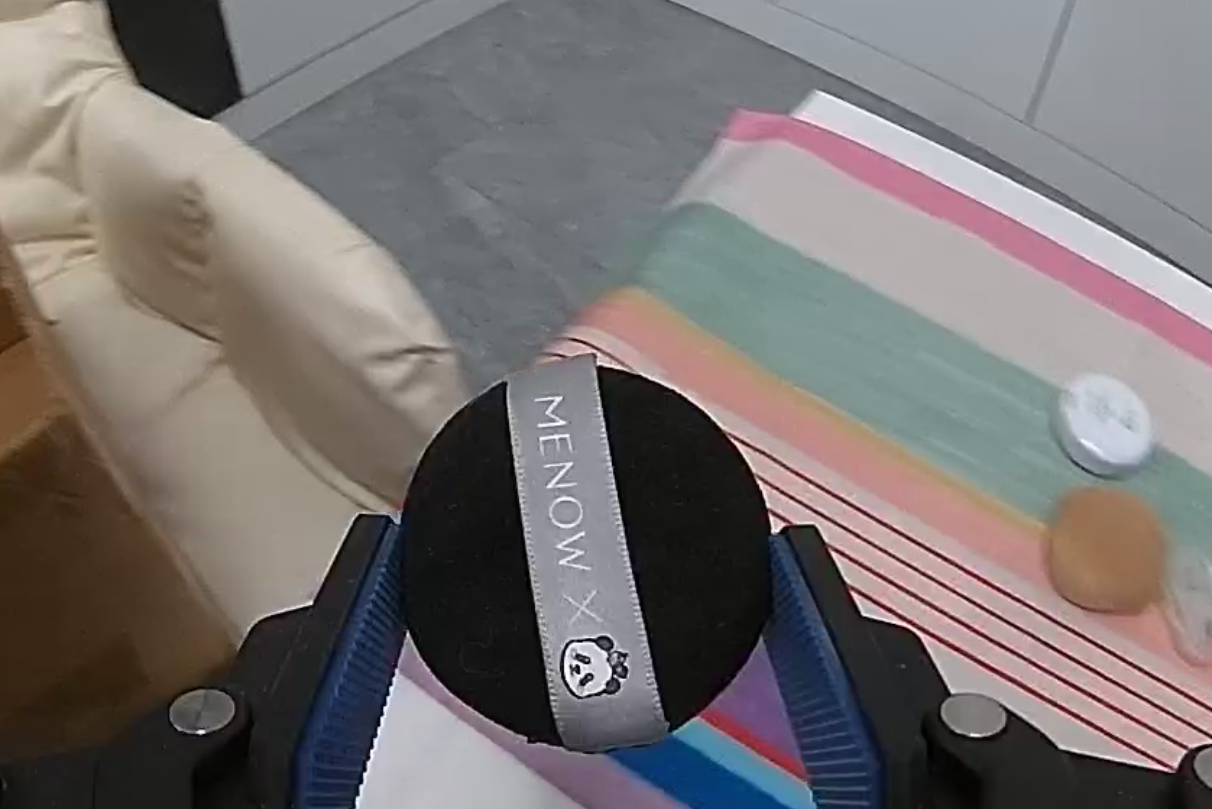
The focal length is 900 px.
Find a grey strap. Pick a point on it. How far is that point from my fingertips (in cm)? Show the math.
Where the fingertips would meet: pixel (582, 561), depth: about 12.9 cm
Grey strap: pixel (574, 540), depth: about 11.5 cm
Ahead = object depth - fingertip depth = 11.5 - 12.9 = -1.4 cm
Right of the fingertips: about -0.1 cm
Down from the fingertips: about -0.7 cm
Straight-line distance = sqrt(ahead^2 + right^2 + down^2) = sqrt((-1.4)^2 + (-0.1)^2 + (-0.7)^2) = 1.6 cm
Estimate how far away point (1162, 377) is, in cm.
43.1
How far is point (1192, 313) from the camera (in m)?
0.463
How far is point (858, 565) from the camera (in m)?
0.365
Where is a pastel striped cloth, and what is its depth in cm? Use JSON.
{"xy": [880, 332], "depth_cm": 45.3}
